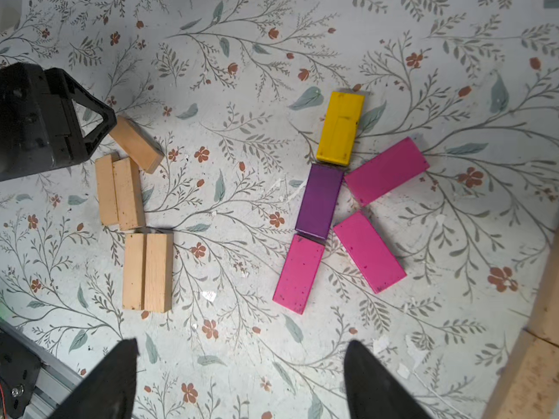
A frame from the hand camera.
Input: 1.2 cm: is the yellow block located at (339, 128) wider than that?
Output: yep
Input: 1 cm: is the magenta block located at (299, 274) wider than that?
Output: yep
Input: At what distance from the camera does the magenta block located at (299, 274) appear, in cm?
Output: 25.8 cm
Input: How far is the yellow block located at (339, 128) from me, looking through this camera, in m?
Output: 0.261 m
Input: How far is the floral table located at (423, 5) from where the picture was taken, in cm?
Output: 26.2 cm
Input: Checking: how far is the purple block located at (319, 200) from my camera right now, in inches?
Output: 10.2 in
